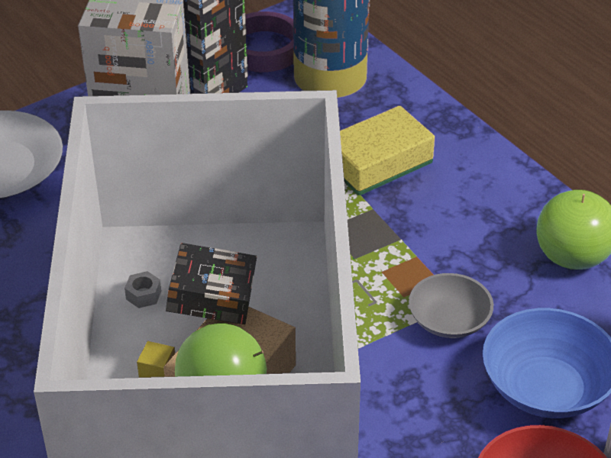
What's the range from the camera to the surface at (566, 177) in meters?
2.49 metres
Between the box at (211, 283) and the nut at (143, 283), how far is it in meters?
0.14 metres
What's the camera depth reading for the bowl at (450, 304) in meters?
1.41 metres
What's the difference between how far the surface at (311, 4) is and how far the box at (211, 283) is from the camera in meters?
0.27 metres
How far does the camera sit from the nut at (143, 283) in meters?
1.43 metres
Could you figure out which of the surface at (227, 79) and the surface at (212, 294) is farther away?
the surface at (227, 79)
